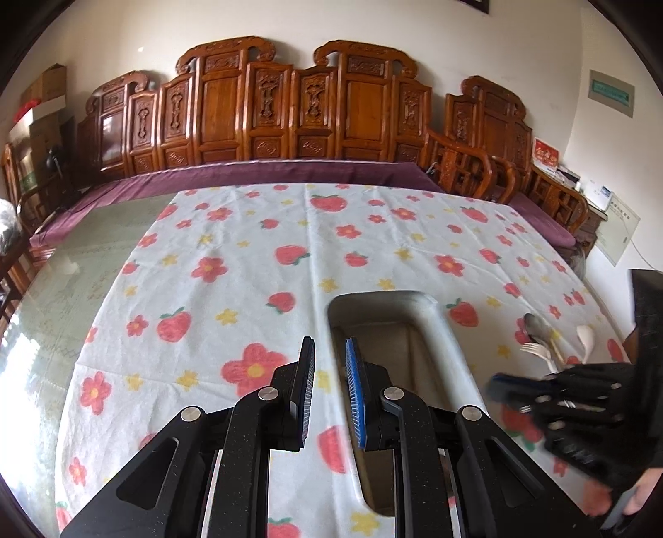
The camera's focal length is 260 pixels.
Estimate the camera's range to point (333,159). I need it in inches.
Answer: Approx. 43.2 in
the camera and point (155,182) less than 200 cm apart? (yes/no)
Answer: Yes
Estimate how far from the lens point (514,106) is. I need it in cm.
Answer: Approx. 97.3 cm
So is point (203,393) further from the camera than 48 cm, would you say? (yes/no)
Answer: No
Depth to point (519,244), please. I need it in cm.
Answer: Approx. 49.5 cm
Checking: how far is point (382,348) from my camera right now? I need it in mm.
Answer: Approx. 275 mm
